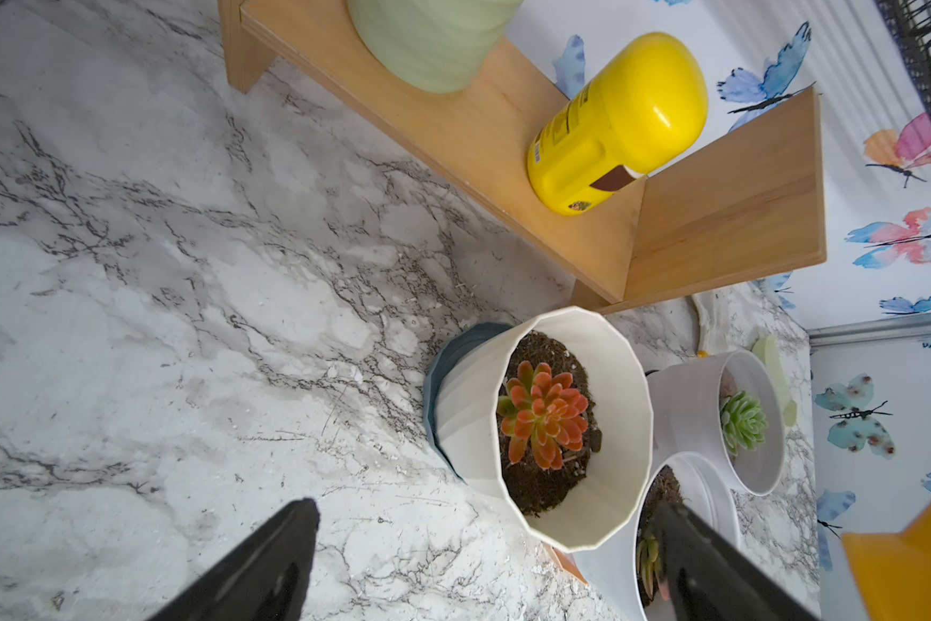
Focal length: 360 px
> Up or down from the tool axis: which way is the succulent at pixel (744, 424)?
Go down.
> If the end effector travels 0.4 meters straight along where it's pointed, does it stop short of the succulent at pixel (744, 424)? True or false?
false
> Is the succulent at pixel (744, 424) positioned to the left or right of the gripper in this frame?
Right, that's it.
